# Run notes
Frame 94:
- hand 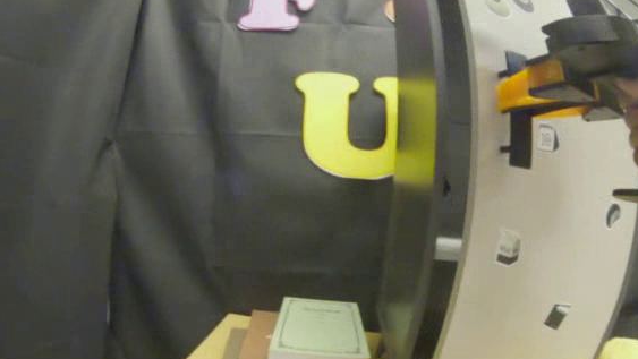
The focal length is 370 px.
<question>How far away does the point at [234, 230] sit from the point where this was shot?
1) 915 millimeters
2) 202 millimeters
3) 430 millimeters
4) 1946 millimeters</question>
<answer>1</answer>
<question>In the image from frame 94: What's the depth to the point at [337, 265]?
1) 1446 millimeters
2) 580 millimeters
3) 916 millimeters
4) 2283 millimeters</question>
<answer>3</answer>
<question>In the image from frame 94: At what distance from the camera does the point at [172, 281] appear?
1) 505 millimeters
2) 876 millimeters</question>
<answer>2</answer>
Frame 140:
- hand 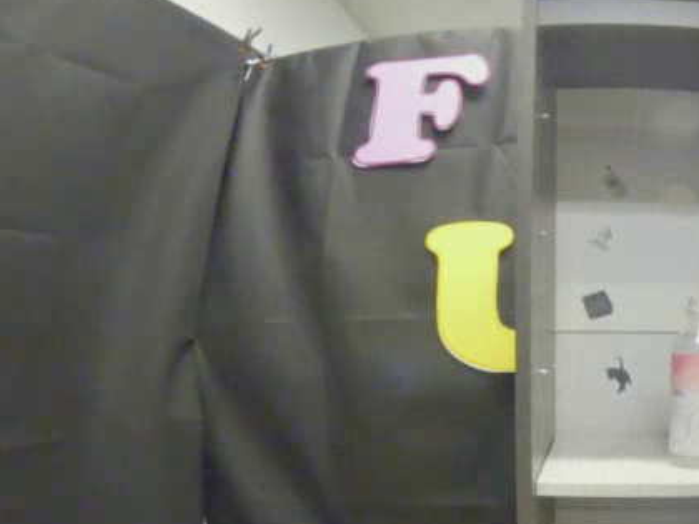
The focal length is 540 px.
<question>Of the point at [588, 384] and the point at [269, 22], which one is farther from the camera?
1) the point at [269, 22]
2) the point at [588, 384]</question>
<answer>1</answer>
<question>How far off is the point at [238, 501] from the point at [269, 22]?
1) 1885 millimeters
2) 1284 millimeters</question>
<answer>1</answer>
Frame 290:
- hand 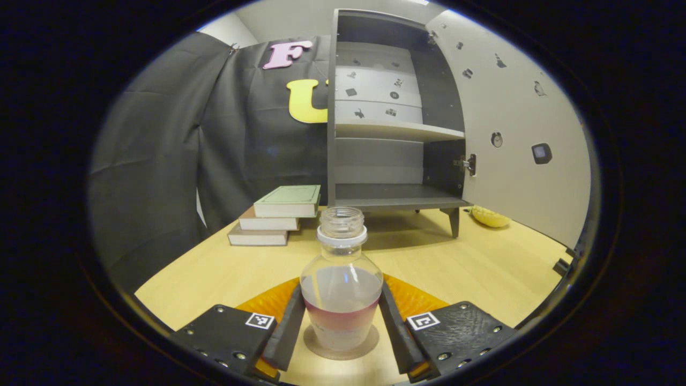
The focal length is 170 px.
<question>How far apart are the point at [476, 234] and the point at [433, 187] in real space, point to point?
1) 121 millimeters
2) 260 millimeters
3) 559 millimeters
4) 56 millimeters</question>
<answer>2</answer>
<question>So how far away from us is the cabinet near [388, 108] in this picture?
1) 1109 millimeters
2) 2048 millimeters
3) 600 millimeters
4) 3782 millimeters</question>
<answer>3</answer>
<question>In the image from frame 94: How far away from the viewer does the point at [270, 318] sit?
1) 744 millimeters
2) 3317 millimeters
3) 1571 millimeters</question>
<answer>1</answer>
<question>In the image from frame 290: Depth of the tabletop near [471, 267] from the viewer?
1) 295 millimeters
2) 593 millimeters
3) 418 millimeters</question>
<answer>1</answer>
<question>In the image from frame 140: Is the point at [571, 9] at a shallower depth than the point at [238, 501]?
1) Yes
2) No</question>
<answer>1</answer>
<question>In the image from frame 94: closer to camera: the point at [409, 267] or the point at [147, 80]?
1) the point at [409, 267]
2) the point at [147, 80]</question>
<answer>1</answer>
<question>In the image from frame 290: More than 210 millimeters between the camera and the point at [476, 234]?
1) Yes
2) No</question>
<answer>1</answer>
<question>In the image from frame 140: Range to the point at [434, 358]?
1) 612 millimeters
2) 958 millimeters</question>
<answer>2</answer>
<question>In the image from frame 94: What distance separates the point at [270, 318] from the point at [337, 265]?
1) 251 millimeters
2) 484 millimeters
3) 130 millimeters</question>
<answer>1</answer>
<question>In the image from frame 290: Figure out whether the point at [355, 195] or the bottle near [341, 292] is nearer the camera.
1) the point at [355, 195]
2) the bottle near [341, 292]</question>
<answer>2</answer>
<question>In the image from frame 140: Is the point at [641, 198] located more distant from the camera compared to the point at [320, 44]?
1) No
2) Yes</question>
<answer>1</answer>
